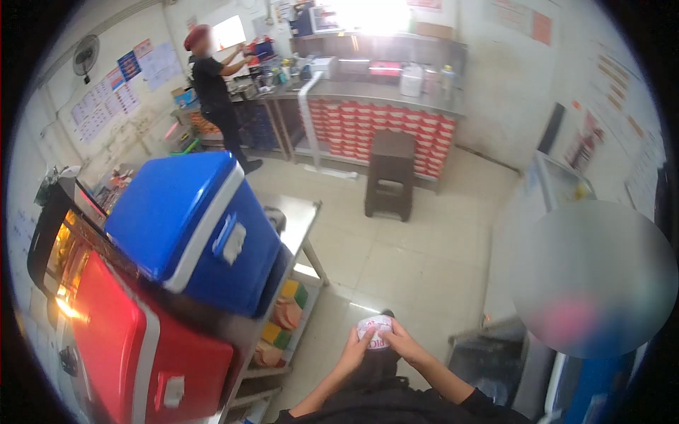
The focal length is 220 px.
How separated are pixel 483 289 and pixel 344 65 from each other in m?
2.045

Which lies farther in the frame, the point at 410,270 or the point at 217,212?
the point at 410,270

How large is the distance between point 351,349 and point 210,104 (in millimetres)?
2063

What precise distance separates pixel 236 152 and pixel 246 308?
198.0 cm

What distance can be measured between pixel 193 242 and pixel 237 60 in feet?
6.478

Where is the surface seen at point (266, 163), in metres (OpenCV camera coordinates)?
(-0.798, -0.597, 2.230)

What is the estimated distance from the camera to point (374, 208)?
1.605m

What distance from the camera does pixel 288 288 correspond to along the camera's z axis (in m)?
1.030

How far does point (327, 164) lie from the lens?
1.975m

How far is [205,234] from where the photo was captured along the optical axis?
1.188ft

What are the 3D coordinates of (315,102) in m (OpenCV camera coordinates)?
(-0.203, -0.985, 1.656)

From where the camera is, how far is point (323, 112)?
1.680m

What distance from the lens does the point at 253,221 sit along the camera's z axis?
50.9cm

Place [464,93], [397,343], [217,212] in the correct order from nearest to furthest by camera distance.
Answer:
[397,343], [217,212], [464,93]

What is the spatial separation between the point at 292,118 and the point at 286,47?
2.631 ft

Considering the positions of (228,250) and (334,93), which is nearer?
(228,250)

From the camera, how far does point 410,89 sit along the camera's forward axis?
1.178 meters

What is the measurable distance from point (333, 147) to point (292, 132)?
434mm

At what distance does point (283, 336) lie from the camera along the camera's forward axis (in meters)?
0.993

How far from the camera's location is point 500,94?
113.1cm

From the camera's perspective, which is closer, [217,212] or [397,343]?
[397,343]

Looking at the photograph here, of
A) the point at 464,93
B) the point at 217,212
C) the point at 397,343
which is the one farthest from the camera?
the point at 464,93

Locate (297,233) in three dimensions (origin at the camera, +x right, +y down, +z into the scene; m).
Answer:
(-0.150, 0.056, 0.762)
